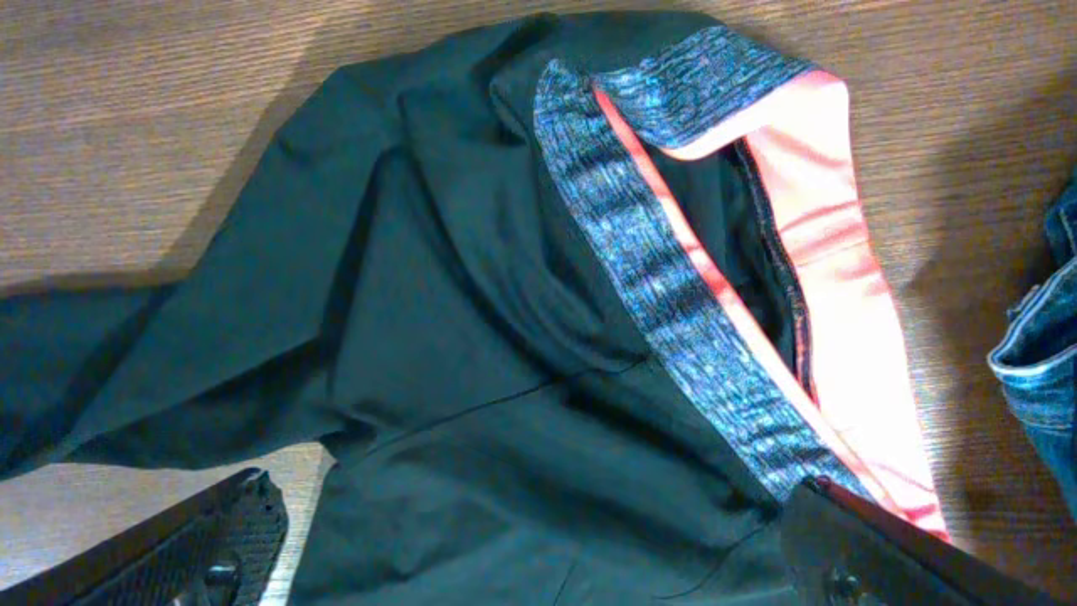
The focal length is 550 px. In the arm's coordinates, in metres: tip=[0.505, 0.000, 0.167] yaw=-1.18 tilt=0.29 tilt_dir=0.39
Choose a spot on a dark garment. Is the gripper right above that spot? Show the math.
Dark garment: at (1034, 356)
Where the gripper would land: (535, 326)
Gap right in the picture ≈ 0.212 m
Gap up in the picture ≈ -0.005 m
Picture right, in the arm's axes = (cos(yaw), sin(yaw)) = (cos(-1.18), sin(-1.18)) = (0.381, -0.925)
Picture up, in the arm's axes = (-sin(yaw), cos(yaw)) = (0.925, 0.381)
Move = gap right × picture right + gap up × picture up = 0.212 × (0.381, -0.925) + (-0.005) × (0.925, 0.381) = (0.076, -0.198) m
Goal = tip + move = (0.505, 0.000) + (0.076, -0.198) = (0.581, -0.198) m
Distance to move = √(0.076² + (-0.198)²) = 0.212 m
Lined up (within 0.02 m)? 0.212 ≥ 0.02, so no
